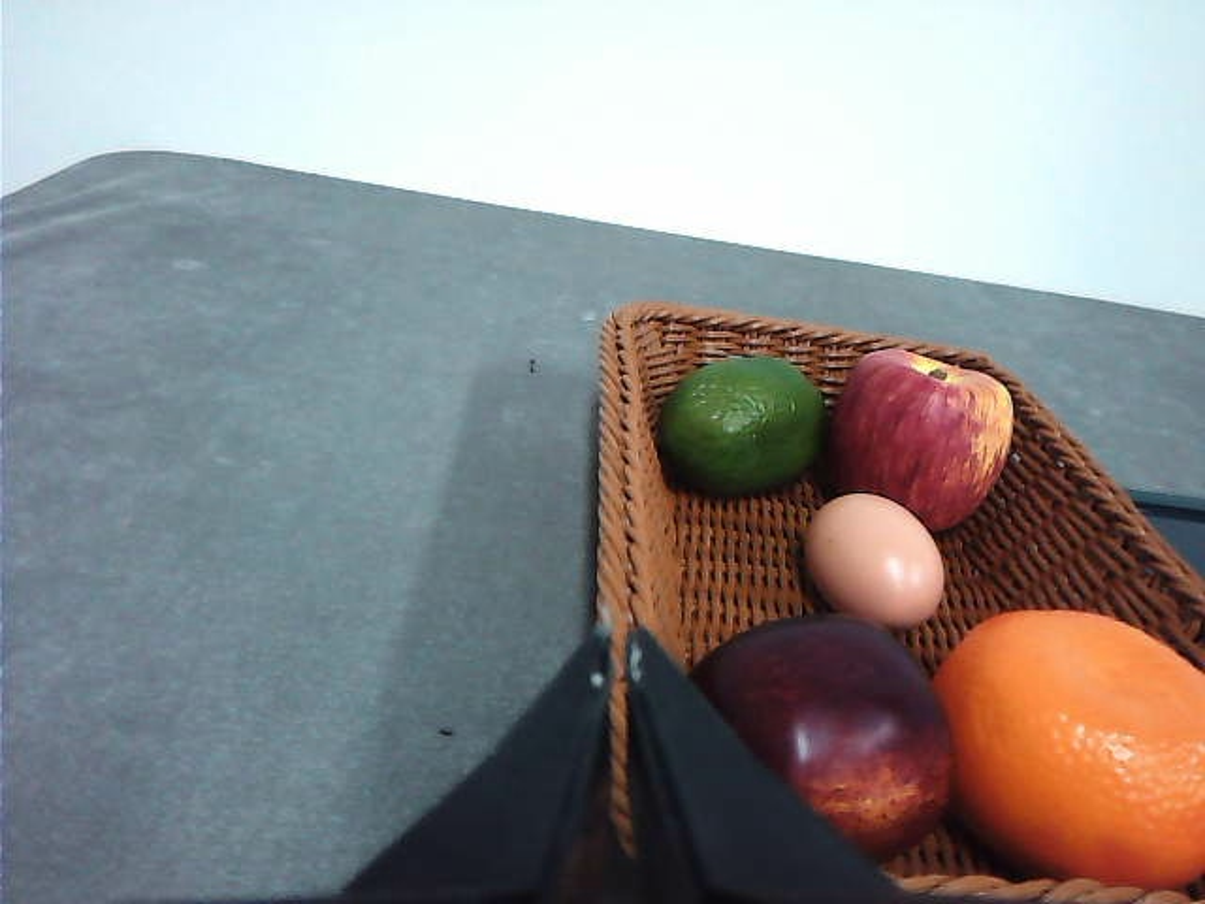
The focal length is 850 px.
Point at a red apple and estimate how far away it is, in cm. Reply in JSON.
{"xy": [923, 424], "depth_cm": 33.3}
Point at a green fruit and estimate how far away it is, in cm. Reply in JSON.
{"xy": [742, 419], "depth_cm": 33.9}
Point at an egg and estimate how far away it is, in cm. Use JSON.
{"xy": [872, 560], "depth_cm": 29.4}
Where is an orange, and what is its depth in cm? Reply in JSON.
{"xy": [1077, 714], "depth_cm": 21.1}
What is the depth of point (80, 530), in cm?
30.6
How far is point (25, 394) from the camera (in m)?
0.371
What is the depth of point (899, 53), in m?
0.659
